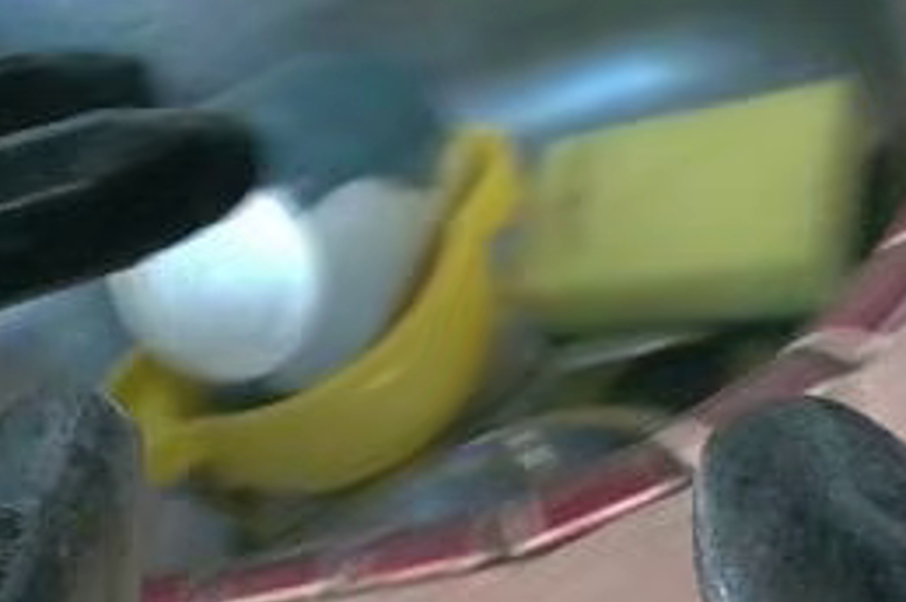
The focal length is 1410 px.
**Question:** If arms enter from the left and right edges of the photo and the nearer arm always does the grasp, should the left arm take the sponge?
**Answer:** no

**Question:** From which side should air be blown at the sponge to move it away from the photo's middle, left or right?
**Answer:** left

